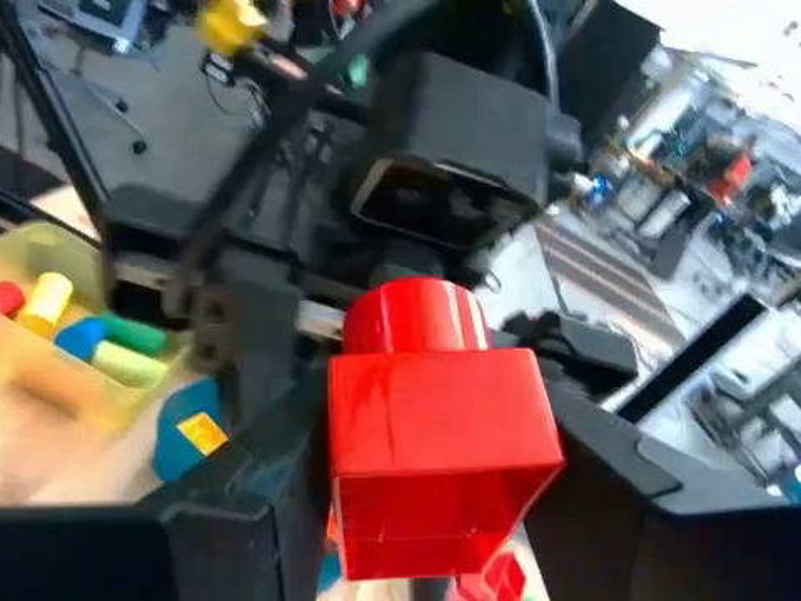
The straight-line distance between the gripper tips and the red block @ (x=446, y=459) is 0.04 meters.
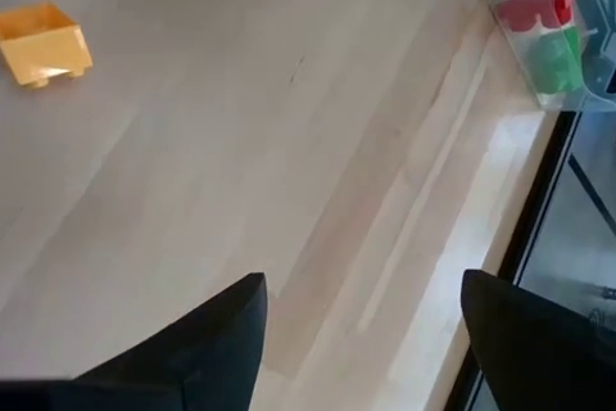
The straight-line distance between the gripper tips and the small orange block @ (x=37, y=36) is 0.17 meters.
